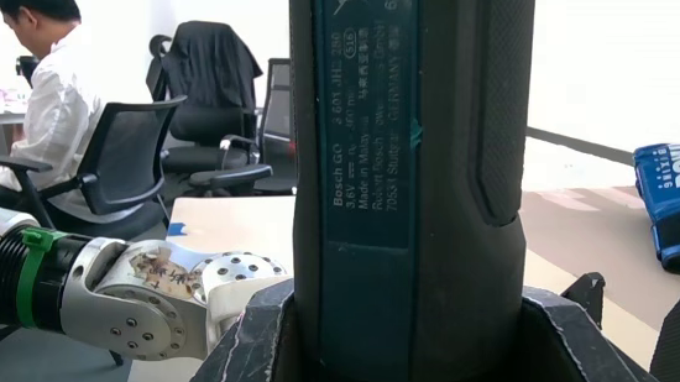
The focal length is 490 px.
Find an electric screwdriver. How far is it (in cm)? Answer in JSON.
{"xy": [413, 35], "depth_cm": 5.8}
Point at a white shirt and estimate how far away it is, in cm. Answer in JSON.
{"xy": [73, 84], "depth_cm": 133.0}
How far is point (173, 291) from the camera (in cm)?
25.7
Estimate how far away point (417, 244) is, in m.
0.064
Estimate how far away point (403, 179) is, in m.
0.063
